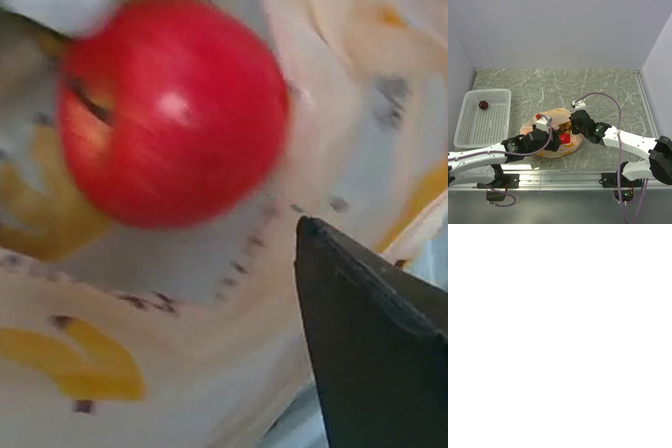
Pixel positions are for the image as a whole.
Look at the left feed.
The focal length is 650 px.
Determine the physical width of the red fruit @ (172, 112). Report lengths in millimeters. Return JSON.
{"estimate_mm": 77}

